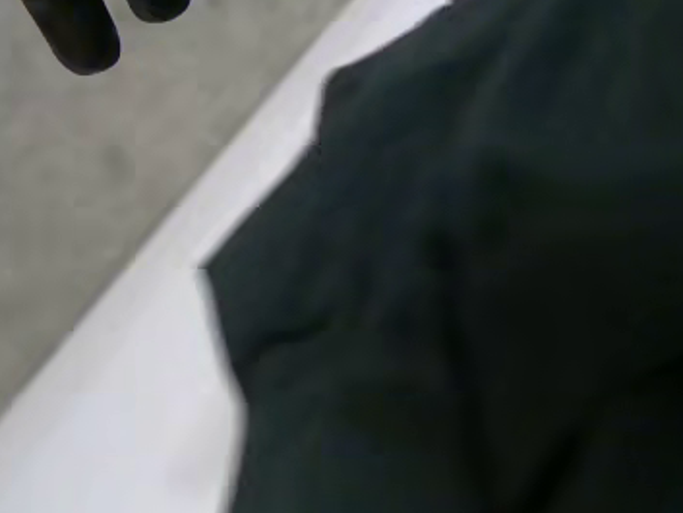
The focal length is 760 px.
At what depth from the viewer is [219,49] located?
78.4 cm

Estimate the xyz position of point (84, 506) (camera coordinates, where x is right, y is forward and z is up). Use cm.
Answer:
(-12.5, 37.9, -12.2)

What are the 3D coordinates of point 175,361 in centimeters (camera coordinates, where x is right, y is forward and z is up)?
(-9.2, 42.9, -5.8)

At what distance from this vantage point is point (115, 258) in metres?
0.71

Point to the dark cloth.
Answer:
[538, 357]

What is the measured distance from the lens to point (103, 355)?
55.0 centimetres

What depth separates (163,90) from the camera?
74.9cm

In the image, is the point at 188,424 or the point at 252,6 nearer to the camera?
the point at 188,424

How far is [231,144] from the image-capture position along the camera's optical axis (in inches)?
30.29

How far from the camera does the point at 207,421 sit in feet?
1.13

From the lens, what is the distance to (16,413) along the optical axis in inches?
24.56

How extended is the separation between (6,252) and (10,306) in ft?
0.15

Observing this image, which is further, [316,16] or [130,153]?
[316,16]

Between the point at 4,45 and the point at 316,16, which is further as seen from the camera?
the point at 316,16

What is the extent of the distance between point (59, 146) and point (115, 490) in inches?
16.35

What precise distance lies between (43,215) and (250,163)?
7.63 inches

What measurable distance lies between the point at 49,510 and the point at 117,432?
5.2cm

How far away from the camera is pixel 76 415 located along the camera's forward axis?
1.617ft
